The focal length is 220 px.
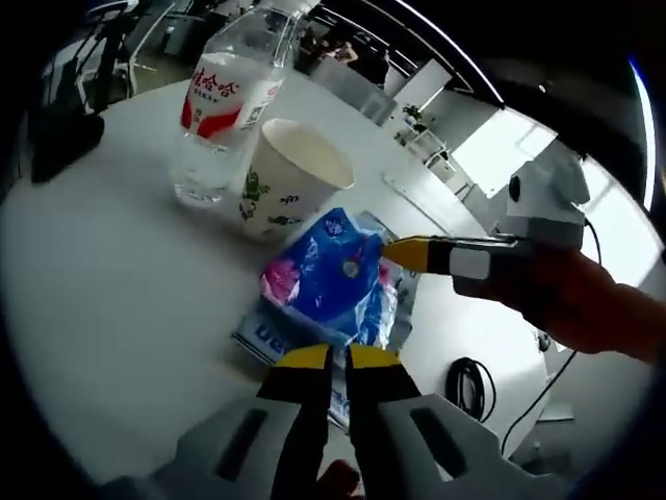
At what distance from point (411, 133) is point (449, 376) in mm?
3559

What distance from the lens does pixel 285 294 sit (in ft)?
0.418

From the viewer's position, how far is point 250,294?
0.139 metres

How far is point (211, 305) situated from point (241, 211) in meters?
0.072

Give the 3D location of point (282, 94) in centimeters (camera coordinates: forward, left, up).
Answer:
(42.7, 13.8, 37.3)

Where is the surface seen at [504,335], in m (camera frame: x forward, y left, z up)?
(0.423, -0.432, -0.230)

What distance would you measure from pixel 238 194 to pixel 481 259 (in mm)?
206

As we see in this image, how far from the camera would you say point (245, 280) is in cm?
14.2

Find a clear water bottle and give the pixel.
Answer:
(229, 94)

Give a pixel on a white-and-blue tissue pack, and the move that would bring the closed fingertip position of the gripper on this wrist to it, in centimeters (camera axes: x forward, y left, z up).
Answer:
(254, 339), offset (-2.3, 4.2, 0.3)

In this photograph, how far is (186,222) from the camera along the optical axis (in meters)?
0.135

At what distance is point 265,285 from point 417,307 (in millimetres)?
192

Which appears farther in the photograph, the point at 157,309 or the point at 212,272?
the point at 212,272

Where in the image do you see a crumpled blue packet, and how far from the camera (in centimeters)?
[331,273], 15.0 centimeters

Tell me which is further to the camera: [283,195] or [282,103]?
[282,103]

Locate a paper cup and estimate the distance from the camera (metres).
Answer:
[297,172], 0.114 metres

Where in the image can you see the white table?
(104, 272)

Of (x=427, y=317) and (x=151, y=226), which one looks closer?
(x=151, y=226)

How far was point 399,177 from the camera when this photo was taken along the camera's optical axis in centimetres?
52.1

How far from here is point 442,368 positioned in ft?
0.696

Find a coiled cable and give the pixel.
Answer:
[470, 381]

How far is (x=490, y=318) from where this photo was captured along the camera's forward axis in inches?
16.22

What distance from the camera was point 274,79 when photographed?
0.094 m
